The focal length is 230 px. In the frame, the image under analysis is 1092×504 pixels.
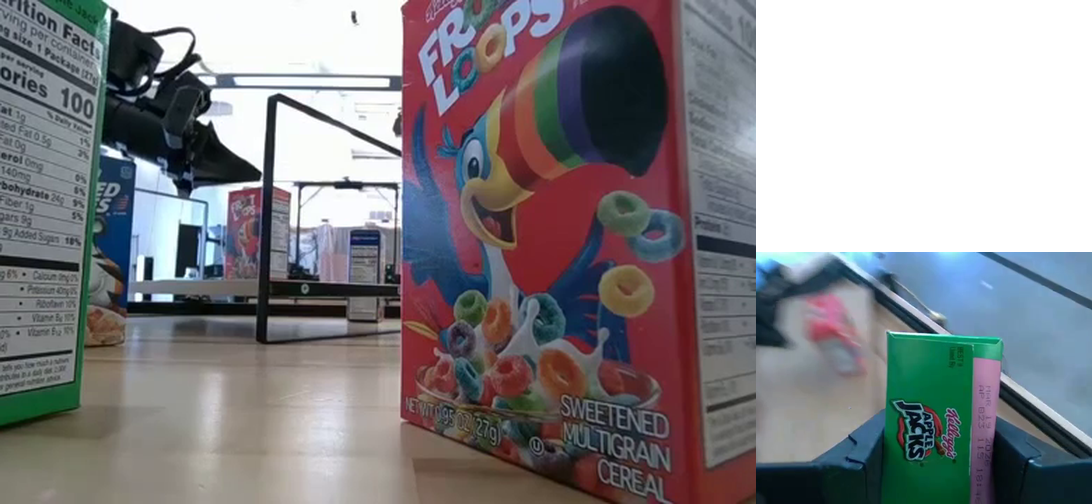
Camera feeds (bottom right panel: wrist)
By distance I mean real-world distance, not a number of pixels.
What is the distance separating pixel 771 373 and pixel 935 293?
4.766ft

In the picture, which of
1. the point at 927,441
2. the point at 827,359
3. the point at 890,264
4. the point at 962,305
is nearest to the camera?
the point at 927,441

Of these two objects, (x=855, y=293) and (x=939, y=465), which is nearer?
(x=939, y=465)

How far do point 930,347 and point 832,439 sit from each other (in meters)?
0.329

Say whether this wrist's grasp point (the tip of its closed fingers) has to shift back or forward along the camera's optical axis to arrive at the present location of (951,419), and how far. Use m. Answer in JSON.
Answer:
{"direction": "back", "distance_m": 0.030}

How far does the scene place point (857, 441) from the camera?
0.070 meters

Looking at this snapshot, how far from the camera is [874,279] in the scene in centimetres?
53.6

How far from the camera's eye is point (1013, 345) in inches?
58.20

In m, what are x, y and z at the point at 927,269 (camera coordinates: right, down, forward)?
(0.029, -0.876, 1.842)

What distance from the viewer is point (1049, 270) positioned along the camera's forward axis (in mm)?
1747

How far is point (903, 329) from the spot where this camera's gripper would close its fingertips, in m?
0.413

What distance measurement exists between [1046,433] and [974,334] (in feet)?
4.004

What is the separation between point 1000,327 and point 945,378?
158.7cm

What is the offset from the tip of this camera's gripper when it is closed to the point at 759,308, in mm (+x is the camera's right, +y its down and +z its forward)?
(-215, -107, 167)

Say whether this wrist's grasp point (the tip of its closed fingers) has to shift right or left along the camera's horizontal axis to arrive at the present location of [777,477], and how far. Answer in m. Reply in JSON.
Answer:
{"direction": "left", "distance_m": 0.028}

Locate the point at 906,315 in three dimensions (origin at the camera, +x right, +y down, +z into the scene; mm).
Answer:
(-38, -137, 500)

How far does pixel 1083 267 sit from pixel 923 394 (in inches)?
86.57

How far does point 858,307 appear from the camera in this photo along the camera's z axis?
1.565 feet

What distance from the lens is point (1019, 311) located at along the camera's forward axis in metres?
1.595

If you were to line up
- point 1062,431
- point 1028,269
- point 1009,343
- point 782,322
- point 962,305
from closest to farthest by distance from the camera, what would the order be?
point 1062,431 < point 782,322 < point 1009,343 < point 962,305 < point 1028,269

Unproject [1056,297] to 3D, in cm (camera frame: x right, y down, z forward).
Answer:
(92.4, -56.5, 163.1)

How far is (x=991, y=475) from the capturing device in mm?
82

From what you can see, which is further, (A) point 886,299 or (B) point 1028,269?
(B) point 1028,269

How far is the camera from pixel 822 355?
42.8cm

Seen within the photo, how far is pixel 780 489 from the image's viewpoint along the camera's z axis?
0.117 ft

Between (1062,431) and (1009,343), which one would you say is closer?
(1062,431)

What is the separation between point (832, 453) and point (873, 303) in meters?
0.528
